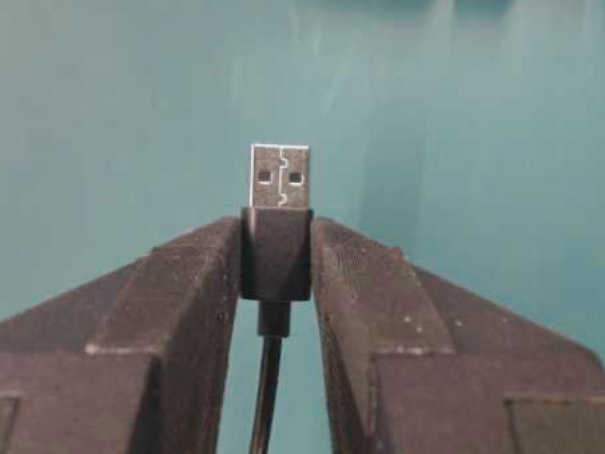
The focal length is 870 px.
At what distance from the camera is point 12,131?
0.602ft

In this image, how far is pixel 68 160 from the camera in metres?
0.184

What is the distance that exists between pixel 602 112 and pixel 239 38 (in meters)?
0.080

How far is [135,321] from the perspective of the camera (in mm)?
92

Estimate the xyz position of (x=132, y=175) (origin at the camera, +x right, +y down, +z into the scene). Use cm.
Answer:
(-3.6, -1.1, 18.4)

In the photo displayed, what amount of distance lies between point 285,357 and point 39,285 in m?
0.054

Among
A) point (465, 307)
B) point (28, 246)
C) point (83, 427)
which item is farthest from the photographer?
point (28, 246)

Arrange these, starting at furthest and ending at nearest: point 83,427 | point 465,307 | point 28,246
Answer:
point 28,246 → point 465,307 → point 83,427

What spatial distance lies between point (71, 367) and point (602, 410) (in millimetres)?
47

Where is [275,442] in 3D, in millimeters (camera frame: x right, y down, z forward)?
(-6, 46, 184)

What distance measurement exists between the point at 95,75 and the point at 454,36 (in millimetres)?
77

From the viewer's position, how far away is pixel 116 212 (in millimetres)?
184

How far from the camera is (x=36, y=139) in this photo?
0.184 meters

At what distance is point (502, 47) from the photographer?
0.188m

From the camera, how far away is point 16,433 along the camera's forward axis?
69mm

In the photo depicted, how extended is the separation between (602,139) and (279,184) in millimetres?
75

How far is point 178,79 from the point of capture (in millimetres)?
185

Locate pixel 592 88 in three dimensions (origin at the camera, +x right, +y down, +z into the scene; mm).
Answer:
(62, -30, 189)

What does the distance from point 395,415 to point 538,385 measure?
14 mm

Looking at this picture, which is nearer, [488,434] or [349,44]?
[488,434]

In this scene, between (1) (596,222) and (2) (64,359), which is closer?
(2) (64,359)

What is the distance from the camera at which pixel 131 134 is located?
185 mm

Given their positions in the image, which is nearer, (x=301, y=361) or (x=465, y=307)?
(x=465, y=307)
